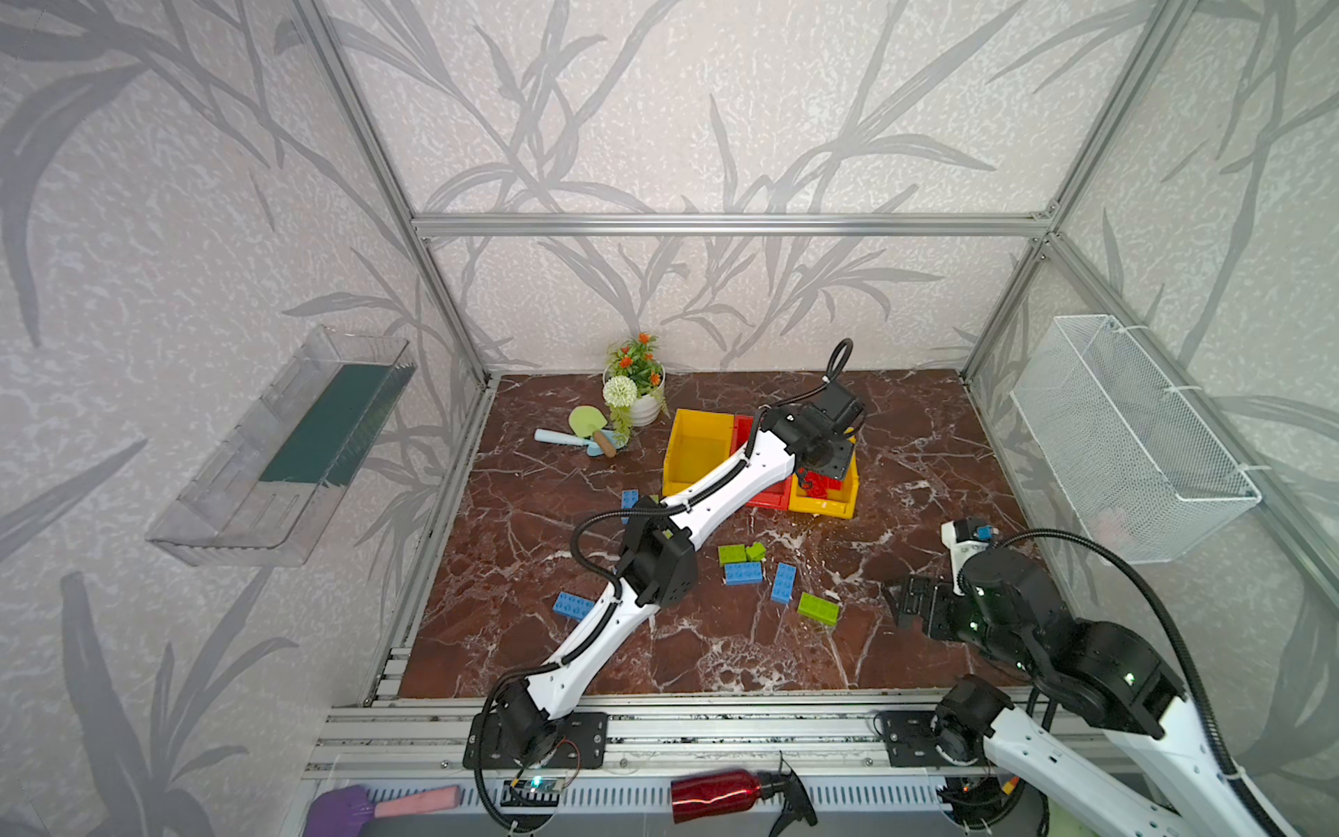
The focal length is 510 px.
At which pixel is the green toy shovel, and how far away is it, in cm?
(586, 422), 113.9 cm
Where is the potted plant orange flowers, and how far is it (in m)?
(634, 385), 1.010 m
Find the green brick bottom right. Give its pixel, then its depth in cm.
(821, 611), 85.9 cm
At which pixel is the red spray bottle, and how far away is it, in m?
(749, 788), 0.681 m
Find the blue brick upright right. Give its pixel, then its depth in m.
(784, 579), 0.897 m
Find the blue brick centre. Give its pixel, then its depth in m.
(738, 573), 0.905 m
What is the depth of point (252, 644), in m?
0.653
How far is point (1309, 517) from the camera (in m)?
0.575
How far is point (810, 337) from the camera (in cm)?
119.6
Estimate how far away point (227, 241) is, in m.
0.614
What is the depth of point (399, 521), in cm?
95.6
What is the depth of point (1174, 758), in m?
0.421
